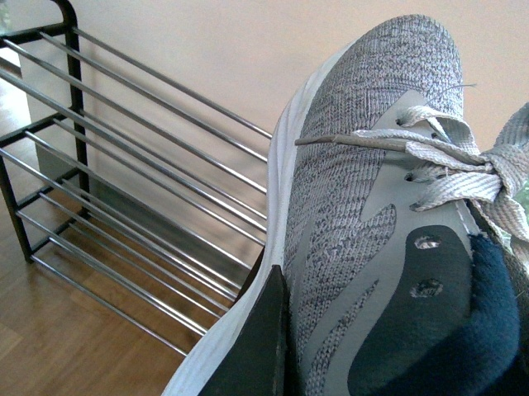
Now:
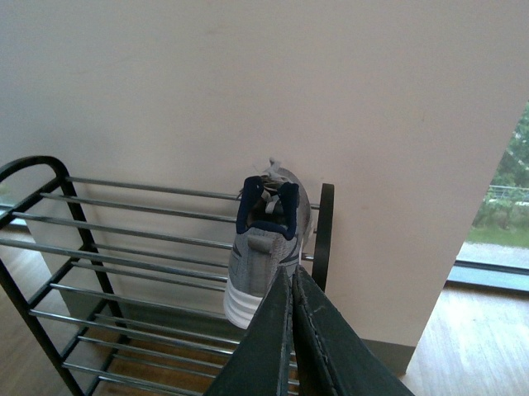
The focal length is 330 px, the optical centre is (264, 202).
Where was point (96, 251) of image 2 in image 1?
[82, 116]
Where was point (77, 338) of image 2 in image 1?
[38, 194]
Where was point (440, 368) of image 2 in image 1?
hidden
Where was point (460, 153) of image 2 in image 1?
hidden
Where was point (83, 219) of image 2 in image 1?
[79, 78]
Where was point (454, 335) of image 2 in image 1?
hidden
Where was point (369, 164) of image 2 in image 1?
hidden
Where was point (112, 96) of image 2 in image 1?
out of view
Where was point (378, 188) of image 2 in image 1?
hidden
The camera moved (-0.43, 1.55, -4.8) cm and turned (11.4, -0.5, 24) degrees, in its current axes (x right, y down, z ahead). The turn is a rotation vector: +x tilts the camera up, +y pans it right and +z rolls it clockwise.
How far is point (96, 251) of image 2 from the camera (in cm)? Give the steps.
In image 1: (82, 116)
Lens distortion: small
Corrected for the turn = (82, 116) rotated by (-11.4, 0.5, -24) degrees = (82, 261)
Disparity in x = 82 − 96 = -14 px
Pixels from centre = 82 − 264 = -182 px
Depth = (focal length × move right − pixels from centre × move ahead) / disparity = (330 × (-0.43) − (-182) × (-4.8)) / (-14) = (-141.9 − 873.6) / (-14) = -1015.5 / (-14) = 72.5 cm
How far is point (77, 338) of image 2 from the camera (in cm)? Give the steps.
In image 1: (38, 194)
Lens distortion: small
Corrected for the turn = (38, 194) rotated by (-11.4, 0.5, -24) degrees = (63, 355)
Disparity in y = 355 − 338 = 17 px
Pixels from centre = 355 − 202 = 153 px
Depth = (focal length × move down − pixels from centre × move ahead) / disparity = (330 × 1.55 − 153 × (-4.8)) / 17 = (511.5 − (-734.4)) / 17 = 1245.9 / 17 = 73.3 cm
